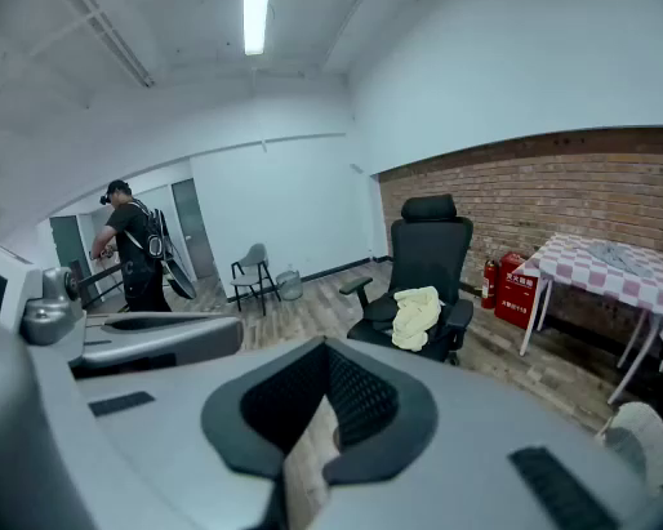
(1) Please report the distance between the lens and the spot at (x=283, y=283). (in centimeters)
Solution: The depth is 236.7 centimeters.
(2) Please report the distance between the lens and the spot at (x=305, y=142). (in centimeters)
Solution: The depth is 231.3 centimeters.
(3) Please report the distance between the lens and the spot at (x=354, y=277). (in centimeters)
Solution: The depth is 275.4 centimeters.
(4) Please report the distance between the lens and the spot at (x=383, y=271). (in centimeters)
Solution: The depth is 276.4 centimeters.
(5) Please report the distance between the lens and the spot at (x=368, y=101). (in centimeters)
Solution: The depth is 199.3 centimeters.
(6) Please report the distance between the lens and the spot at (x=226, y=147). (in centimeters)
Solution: The depth is 201.2 centimeters.
